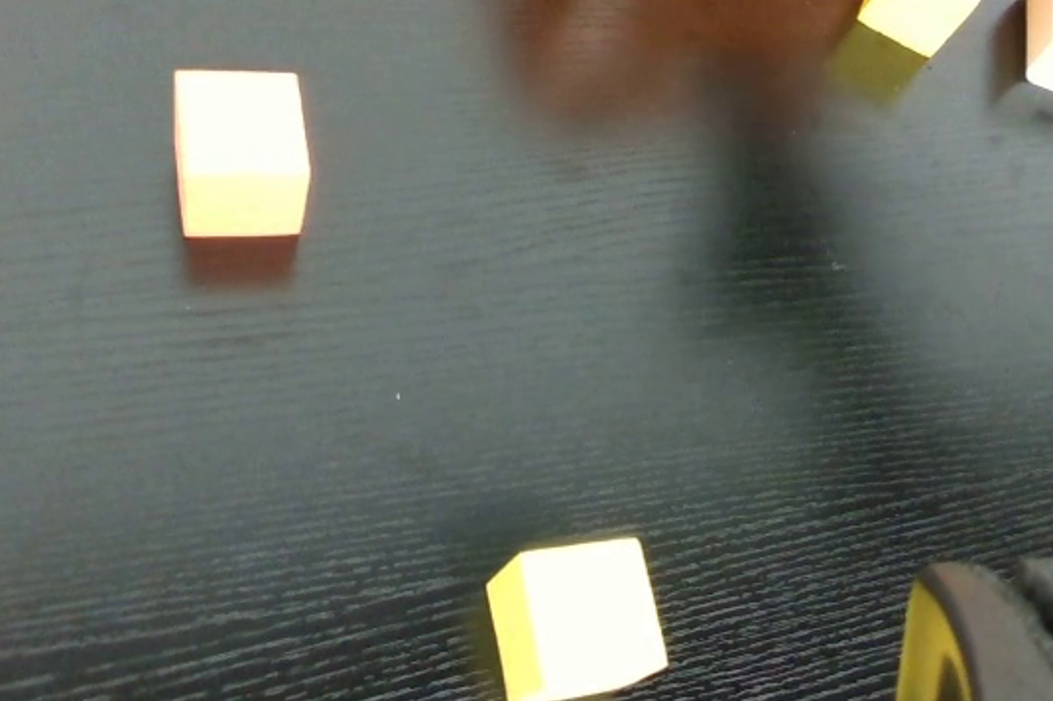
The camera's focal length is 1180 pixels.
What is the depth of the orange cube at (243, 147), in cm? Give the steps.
Real size ≈ 5.2 cm
Opposite edges: (243, 71), (243, 237)
Size in the image = 237 - 71 = 166 px
Distance = focal length * real size / size in the image = 1180 * 5.2 / 166 = 37.0 cm
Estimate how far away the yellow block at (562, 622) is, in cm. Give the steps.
Real size ≈ 4.6 cm
Opposite edges: (497, 635), (654, 604)
Size in the image = sqrt((654 - 497)^2 + (635 - 604)^2) = 160 px
Distance = focal length * real size / size in the image = 1180 * 4.6 / 160 = 33.9 cm
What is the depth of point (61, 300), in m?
0.359
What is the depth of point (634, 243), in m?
0.423
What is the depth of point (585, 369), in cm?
39.4
